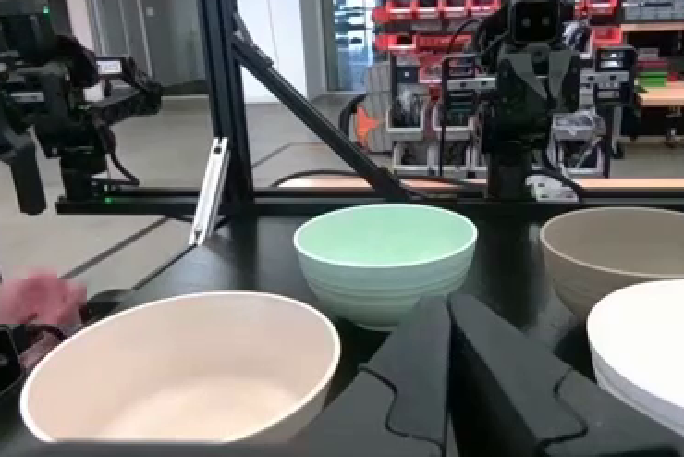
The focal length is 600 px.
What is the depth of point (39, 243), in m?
2.918
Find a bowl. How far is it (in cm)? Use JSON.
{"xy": [204, 367], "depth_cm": 40.8}
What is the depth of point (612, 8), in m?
2.199
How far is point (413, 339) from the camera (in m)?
0.084
